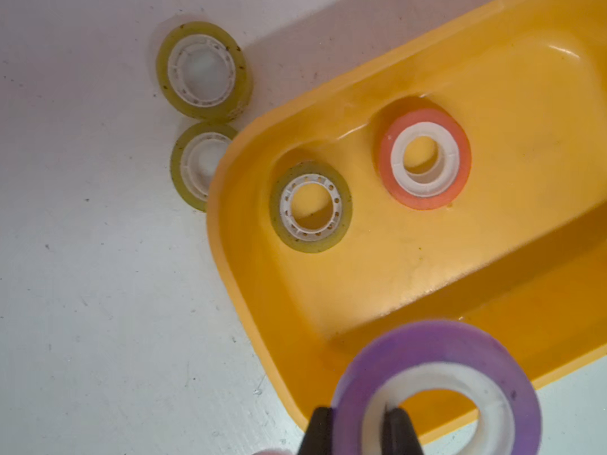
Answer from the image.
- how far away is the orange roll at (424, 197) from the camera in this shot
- That's 0.210 meters.
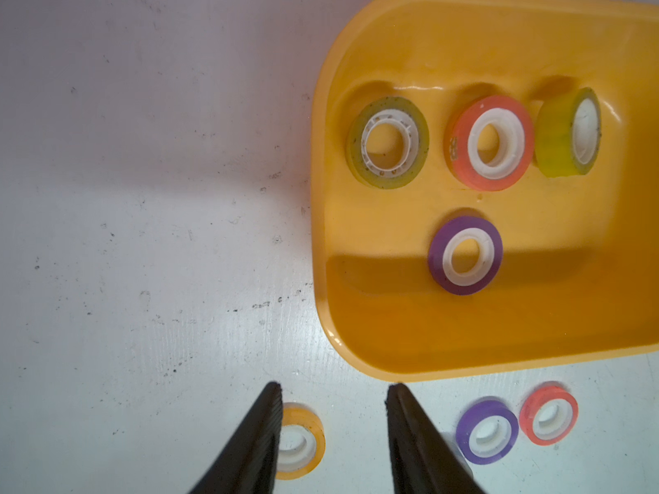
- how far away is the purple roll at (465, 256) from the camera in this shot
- That's 0.200 meters.
